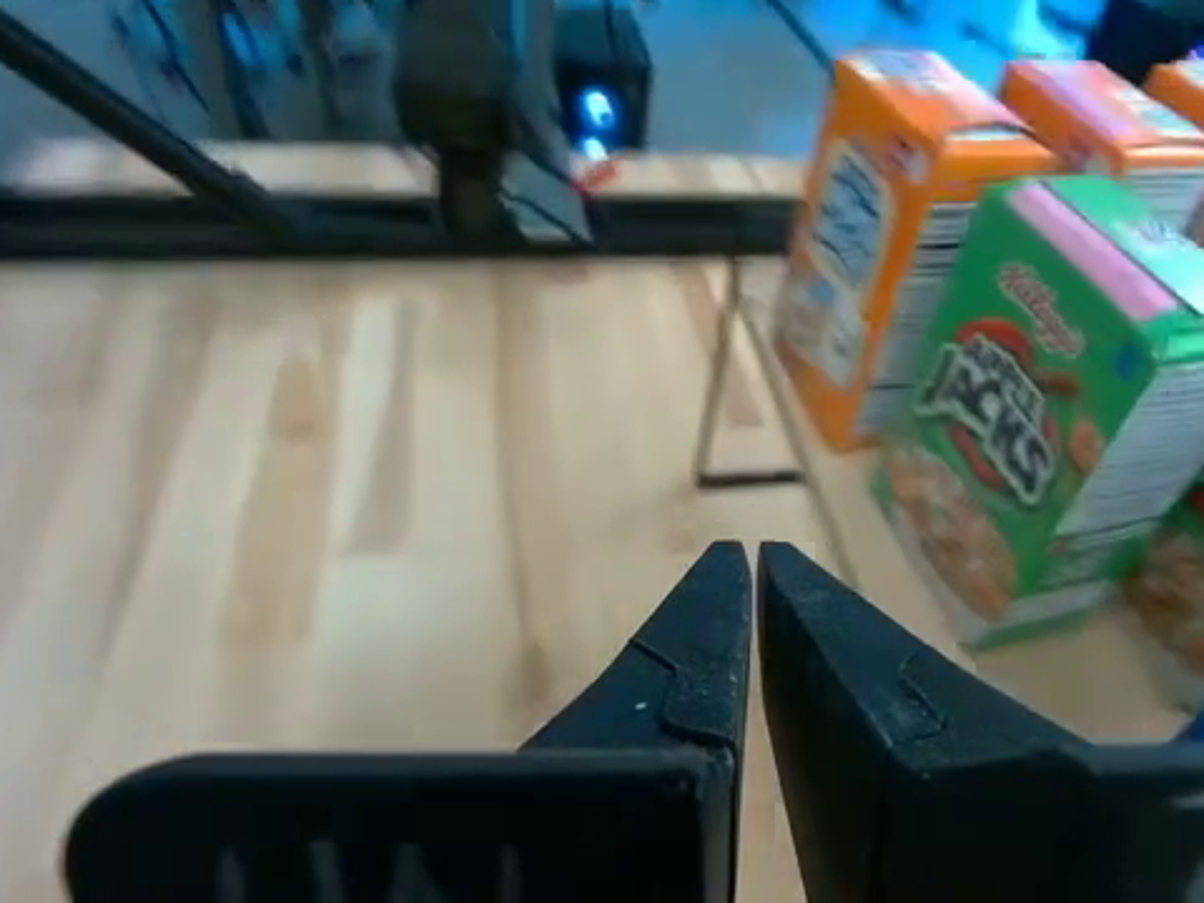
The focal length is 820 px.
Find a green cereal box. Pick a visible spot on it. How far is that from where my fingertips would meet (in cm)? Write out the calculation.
Where the fingertips would meet: at (770, 584), depth ≈ 10.9 cm
Green cereal box: at (1104, 342), depth ≈ 18.4 cm
Forward = object depth − fingertip depth = 18.4 − 10.9 = 7.5 cm
Right of the fingertips ≈ 8.4 cm
Down from the fingertips ≈ -4.2 cm
Distance = √(forward² + right² + down²) = √(7.5² + 8.4² + (-4.2)²) = 12.0 cm
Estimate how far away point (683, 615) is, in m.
0.08
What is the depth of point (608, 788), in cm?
3.4
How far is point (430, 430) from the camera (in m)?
0.50
